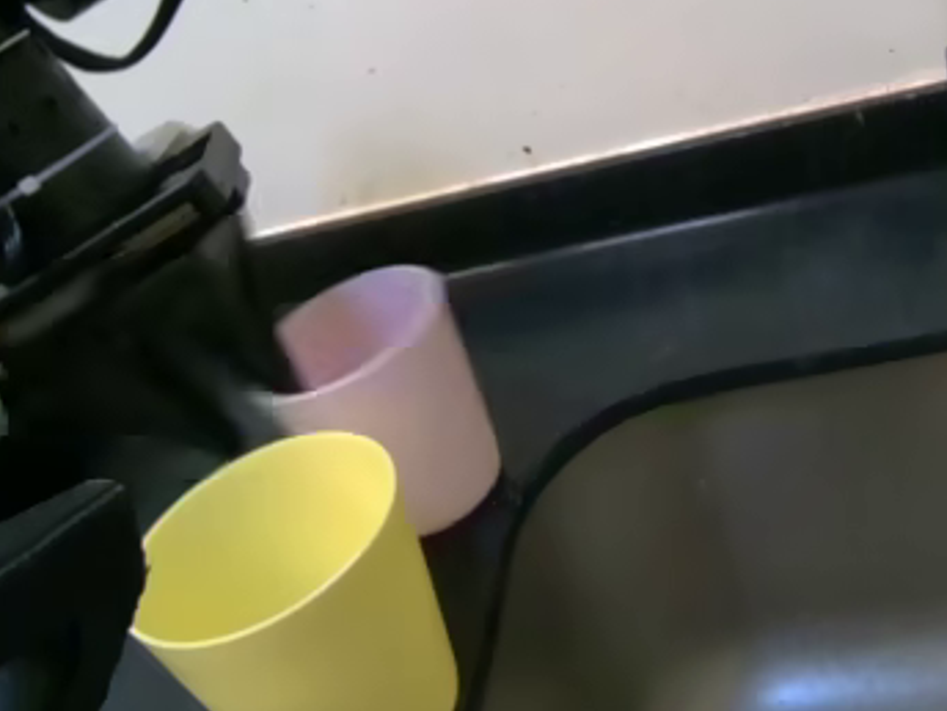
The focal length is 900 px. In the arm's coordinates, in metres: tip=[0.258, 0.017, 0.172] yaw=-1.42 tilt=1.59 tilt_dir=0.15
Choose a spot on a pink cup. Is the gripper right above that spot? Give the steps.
Pink cup: at (400, 392)
Where the gripper would land: below the picture
Gap right in the picture ≈ -0.095 m
Gap up in the picture ≈ 0.178 m
Picture right, in the arm's axes = (cos(yaw), sin(yaw)) = (cos(-1.42), sin(-1.42)) = (0.150, -0.989)
Picture up, in the arm's axes = (-sin(yaw), cos(yaw)) = (0.989, 0.150)
Move = gap right * picture right + gap up * picture up = -0.095 * (0.150, -0.989) + 0.178 * (0.989, 0.150) = (0.162, 0.121) m
New position = tip + move = (0.258, 0.017) + (0.162, 0.121) = (0.420, 0.138) m
Distance to move = sqrt(0.162^2 + 0.121^2) = 0.202 m
Lined up (within 0.02 m)? 0.202 >= 0.02, so no
